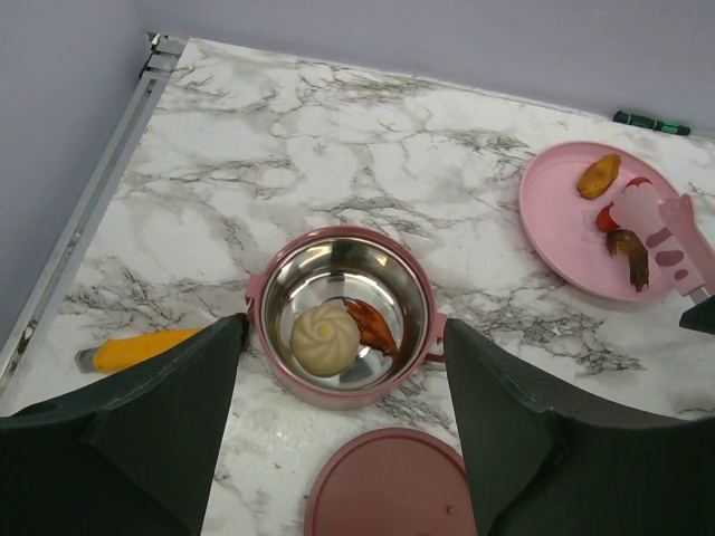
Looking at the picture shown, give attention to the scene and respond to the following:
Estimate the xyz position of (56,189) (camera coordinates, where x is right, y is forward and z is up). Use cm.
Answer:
(-30.6, 43.5, 8.4)

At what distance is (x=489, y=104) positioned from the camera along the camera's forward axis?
554 millimetres

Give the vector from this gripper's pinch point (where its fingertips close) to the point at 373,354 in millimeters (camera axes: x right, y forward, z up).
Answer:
(18, 250, -55)

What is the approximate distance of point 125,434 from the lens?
0.251ft

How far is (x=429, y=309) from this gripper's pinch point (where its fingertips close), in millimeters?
219

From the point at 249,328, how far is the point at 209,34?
39.9 cm

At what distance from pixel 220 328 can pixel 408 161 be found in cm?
40.6

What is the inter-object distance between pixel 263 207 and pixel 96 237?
6.35 inches

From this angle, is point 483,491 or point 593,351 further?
point 593,351

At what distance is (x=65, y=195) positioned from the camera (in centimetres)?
44.8

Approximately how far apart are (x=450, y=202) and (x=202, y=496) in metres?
0.42

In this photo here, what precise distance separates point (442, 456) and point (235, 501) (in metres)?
0.17

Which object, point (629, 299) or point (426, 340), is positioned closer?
point (426, 340)

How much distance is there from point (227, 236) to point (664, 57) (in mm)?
529

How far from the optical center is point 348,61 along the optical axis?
563 mm

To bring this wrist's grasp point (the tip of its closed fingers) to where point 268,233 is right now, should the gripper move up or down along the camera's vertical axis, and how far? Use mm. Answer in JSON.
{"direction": "up", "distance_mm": 58}

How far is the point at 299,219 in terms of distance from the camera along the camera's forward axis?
17.80 inches

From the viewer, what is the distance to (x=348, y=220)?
0.46 m

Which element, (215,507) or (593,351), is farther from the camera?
(593,351)

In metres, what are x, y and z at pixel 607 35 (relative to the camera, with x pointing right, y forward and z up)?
(0.276, 0.486, 0.267)

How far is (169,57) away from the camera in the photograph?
1.791 feet

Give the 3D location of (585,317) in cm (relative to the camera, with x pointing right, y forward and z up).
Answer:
(22.7, 44.0, -4.5)

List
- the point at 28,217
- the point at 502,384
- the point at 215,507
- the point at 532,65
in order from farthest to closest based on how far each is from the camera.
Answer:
the point at 532,65 > the point at 28,217 > the point at 215,507 > the point at 502,384

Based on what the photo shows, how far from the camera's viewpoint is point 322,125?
509mm

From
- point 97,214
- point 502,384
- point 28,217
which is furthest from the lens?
point 97,214

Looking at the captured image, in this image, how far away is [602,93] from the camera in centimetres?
54.9

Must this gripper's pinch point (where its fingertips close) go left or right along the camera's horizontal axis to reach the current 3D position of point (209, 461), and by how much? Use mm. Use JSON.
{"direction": "left", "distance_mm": 35}
